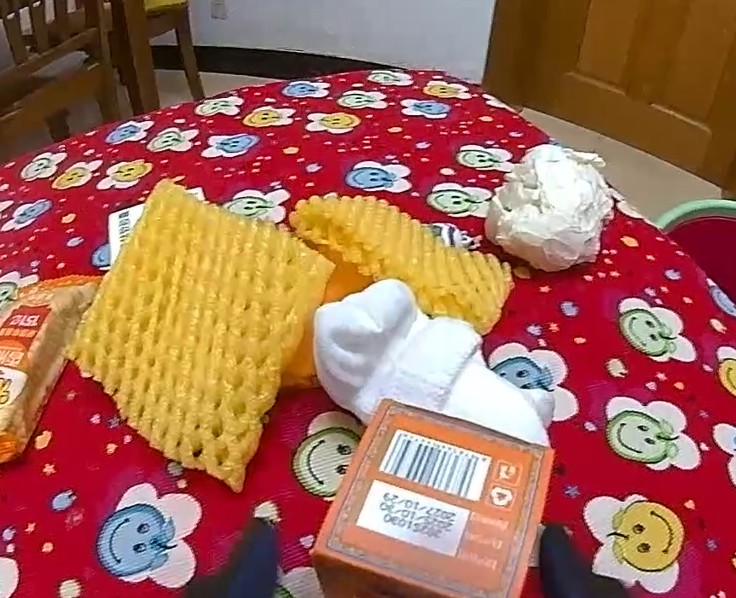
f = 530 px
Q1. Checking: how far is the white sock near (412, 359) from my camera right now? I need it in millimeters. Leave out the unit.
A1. 143

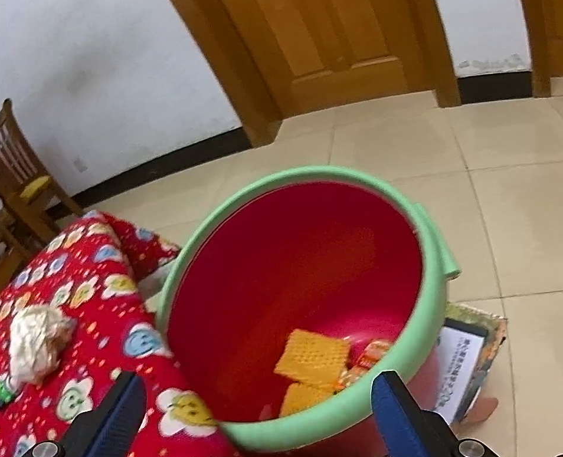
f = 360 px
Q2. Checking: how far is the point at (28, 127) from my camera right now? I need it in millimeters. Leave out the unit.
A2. 1849

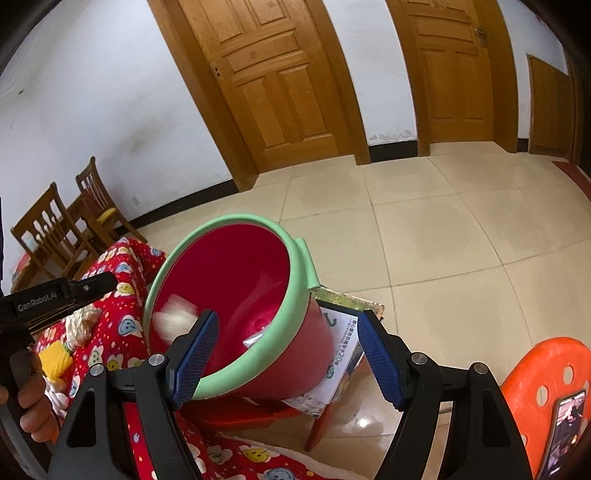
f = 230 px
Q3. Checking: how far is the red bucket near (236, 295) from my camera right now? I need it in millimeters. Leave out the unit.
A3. 414

